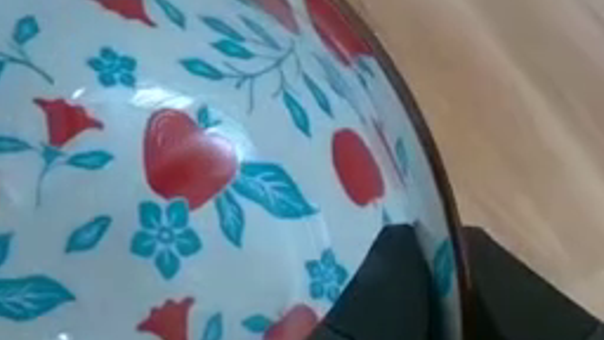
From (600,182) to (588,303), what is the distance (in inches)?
1.84

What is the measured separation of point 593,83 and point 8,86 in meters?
0.209

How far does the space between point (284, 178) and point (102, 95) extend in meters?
0.038

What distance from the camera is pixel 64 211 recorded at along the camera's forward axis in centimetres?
15.6

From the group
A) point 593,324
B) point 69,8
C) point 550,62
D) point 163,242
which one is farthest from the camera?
point 550,62

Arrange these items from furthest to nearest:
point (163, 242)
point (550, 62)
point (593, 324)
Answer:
point (550, 62) > point (163, 242) > point (593, 324)

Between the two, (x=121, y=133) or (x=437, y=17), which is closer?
(x=121, y=133)

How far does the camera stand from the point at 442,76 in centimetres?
29.0

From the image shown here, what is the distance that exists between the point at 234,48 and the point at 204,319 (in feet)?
0.179

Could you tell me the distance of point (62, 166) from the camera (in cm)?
15.4

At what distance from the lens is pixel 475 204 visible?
294mm

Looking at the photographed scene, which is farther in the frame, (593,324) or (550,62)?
(550,62)

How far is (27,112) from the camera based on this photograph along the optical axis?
148 mm

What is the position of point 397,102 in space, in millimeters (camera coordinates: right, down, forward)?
(11, -8, 91)

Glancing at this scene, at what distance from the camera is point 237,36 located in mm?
129

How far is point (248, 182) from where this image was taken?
0.147 meters

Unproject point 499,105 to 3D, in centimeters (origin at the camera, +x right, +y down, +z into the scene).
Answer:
(7.5, -2.5, 28.6)

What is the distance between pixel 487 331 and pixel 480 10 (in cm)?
22.3

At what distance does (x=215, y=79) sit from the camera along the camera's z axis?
14.0 centimetres

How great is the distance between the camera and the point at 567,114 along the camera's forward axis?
27.9 centimetres

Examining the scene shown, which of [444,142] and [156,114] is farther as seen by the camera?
[444,142]

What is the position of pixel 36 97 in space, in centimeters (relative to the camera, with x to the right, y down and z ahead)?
(-4.9, -1.4, 14.7)

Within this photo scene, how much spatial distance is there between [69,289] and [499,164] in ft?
0.595
